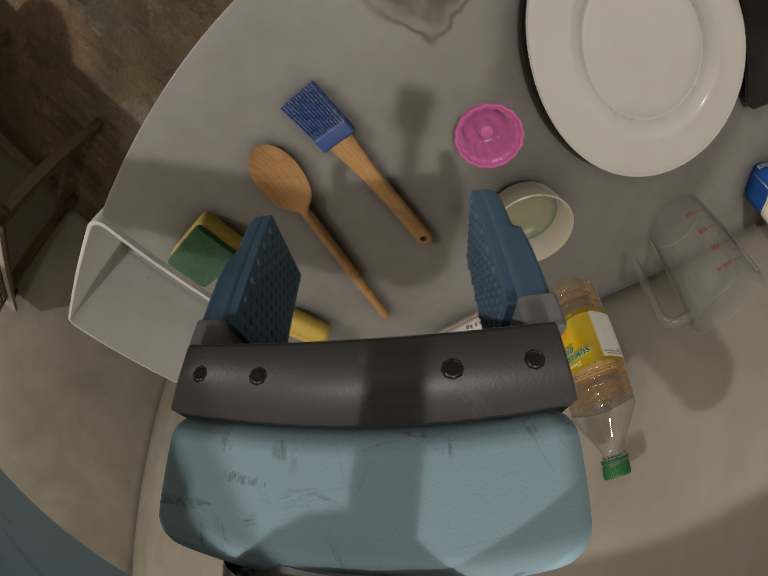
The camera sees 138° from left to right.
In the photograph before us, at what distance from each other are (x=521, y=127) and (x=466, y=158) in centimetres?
5.4

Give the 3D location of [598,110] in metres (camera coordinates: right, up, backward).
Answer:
(0.188, 0.155, -0.203)

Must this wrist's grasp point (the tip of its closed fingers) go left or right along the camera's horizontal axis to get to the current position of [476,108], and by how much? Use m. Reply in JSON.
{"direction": "right", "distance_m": 0.074}

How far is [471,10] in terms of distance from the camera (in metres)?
0.167

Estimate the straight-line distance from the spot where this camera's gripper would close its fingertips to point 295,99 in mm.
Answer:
174

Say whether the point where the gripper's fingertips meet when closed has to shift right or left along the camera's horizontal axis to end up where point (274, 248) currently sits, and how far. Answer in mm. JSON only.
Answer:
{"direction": "left", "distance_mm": 39}

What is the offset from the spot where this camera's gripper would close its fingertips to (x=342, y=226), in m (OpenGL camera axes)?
(-0.042, 0.046, -0.212)

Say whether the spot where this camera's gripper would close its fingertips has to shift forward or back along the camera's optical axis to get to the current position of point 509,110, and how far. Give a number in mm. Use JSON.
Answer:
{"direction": "forward", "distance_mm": 78}

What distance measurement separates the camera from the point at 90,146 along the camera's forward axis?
0.973 metres

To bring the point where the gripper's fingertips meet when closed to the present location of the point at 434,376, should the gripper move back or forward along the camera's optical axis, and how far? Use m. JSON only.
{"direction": "back", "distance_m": 0.068}

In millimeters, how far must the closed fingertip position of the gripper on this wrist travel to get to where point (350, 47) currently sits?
178

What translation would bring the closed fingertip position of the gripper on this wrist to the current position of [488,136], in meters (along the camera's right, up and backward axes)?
(0.091, 0.106, -0.107)

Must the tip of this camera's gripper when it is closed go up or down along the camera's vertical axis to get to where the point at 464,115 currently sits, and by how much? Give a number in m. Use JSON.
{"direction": "up", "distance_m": 0.111}

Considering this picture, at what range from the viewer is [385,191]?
0.295 m

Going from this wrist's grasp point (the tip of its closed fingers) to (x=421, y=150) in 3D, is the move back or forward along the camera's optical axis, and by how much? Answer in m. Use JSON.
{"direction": "forward", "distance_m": 0.140}

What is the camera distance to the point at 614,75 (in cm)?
18.2

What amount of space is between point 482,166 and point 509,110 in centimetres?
5.6

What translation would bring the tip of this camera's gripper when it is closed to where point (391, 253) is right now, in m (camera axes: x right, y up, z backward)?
(0.012, 0.019, -0.245)

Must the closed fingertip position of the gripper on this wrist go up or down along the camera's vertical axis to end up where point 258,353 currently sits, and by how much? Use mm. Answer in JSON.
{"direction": "down", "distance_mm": 37}

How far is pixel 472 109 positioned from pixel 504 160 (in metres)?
0.057
